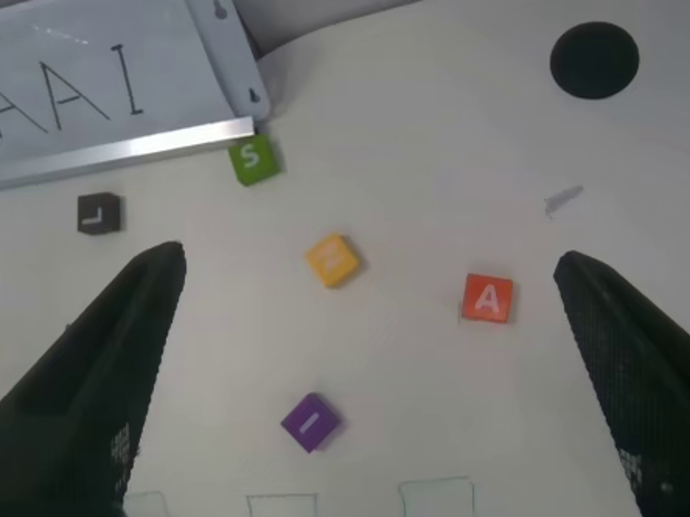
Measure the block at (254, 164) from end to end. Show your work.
Physical size ≈ 3.1 cm
Endpoints: (246, 141), (261, 181)
Size in pixels = √((261 − 246)² + (181 − 141)²) = 43 px
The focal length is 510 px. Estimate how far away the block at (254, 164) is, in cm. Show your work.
Depth = focal length × physical size ÷ size in pixels = 510 × 3.1 ÷ 43 = 36.8 cm
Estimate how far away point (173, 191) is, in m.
0.409
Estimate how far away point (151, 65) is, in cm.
35.1
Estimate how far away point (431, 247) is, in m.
0.364
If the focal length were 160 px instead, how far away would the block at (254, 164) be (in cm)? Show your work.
Depth = focal length × physical size ÷ size in pixels = 160 × 3.1 ÷ 43 = 11.5 cm
